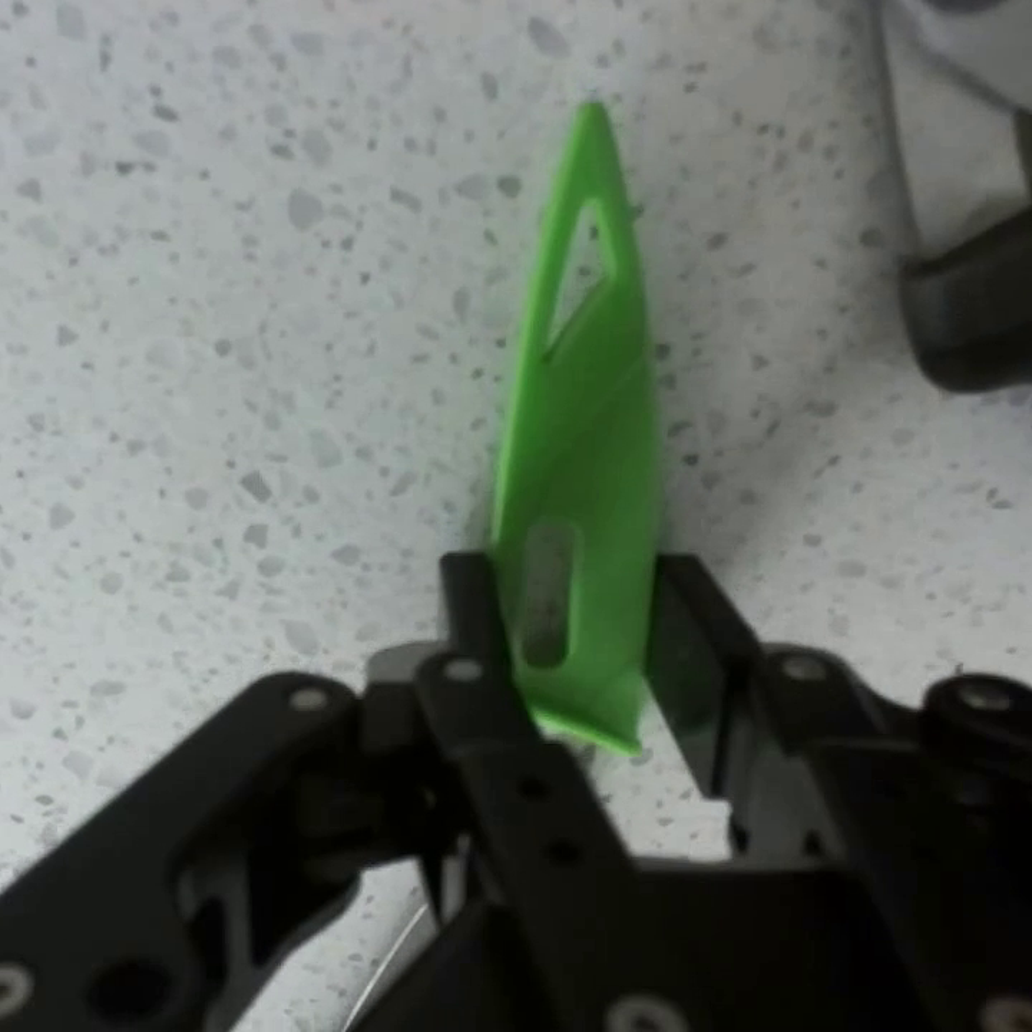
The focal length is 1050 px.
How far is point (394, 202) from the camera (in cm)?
14.8
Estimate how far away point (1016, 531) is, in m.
0.173
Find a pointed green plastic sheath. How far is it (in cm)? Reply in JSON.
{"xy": [579, 446], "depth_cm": 15.6}
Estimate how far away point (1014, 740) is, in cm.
11.3
